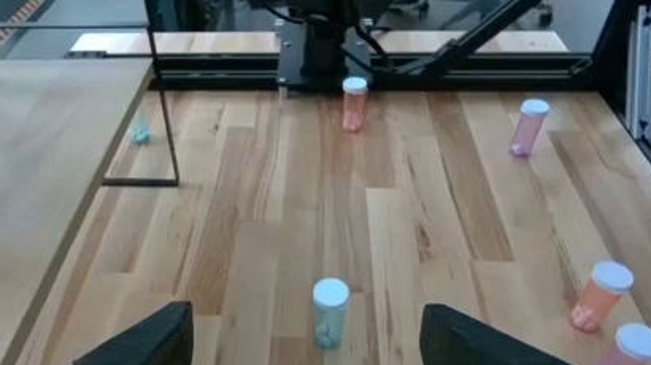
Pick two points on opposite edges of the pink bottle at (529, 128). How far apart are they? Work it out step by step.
True span ~ 6.4 cm
Edge pixels: (521, 156), (538, 100)
Span in pixels = sqrt((538 - 521)**2 + (156 - 100)**2) = 59 px
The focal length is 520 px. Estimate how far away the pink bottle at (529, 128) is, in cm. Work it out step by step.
Distance = focal length * true span / span in pixels = 520 * 6.4 / 59 = 56.4 cm
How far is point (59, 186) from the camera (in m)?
0.34
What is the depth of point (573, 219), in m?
0.51
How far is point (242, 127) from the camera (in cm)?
64.1
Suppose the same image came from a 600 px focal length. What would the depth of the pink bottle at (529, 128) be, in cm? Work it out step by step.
Distance = focal length * true span / span in pixels = 600 * 6.4 / 59 = 65.1 cm
